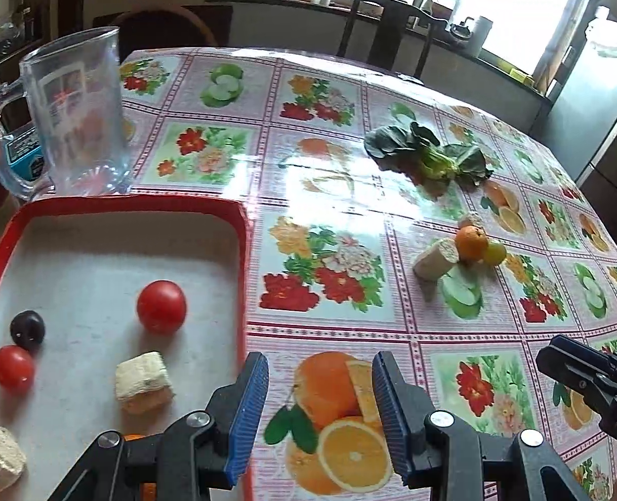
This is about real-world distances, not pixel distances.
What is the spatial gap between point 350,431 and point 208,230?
169mm

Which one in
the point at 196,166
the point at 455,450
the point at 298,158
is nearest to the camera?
the point at 455,450

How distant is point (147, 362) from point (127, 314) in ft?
0.18

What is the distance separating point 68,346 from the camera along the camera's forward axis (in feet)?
0.49

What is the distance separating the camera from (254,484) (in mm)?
130

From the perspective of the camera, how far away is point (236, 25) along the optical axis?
3.901 feet

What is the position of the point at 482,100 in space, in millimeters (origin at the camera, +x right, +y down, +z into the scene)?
(913, -831, 1348)

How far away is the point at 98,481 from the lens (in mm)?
45

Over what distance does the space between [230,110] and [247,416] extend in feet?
1.12

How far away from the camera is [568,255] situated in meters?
0.33

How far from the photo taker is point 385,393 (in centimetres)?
9.1

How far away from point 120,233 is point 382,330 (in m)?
0.21

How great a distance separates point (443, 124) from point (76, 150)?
1.533ft

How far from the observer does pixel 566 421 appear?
0.17 metres

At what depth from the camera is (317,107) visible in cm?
36.7

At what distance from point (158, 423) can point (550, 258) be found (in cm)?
45.0

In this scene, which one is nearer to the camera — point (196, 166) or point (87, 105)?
point (87, 105)

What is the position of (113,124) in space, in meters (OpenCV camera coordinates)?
(-0.156, -0.105, 0.201)

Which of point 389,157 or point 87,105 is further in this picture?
point 389,157

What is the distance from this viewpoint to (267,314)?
201 mm

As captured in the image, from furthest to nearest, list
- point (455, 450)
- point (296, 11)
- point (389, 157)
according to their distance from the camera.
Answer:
point (296, 11) > point (389, 157) > point (455, 450)

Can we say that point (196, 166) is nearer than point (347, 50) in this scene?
Yes

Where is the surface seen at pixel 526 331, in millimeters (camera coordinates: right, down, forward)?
(206, 72, 235)
